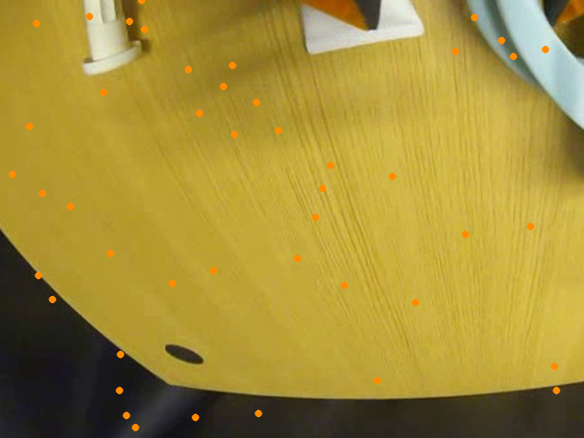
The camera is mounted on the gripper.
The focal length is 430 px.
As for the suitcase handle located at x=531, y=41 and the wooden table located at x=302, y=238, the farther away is the wooden table.
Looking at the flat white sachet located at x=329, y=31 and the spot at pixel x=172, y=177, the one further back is the spot at pixel x=172, y=177.
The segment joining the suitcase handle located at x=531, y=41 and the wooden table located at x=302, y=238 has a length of 200 millimetres.
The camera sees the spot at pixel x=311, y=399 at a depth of 566 millimetres.
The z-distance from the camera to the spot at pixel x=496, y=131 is 184 millimetres.
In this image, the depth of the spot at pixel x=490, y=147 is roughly 192 millimetres.
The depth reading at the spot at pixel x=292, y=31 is 175 millimetres.
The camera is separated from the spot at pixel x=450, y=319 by 319 millimetres.
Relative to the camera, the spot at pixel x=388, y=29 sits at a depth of 157 millimetres.
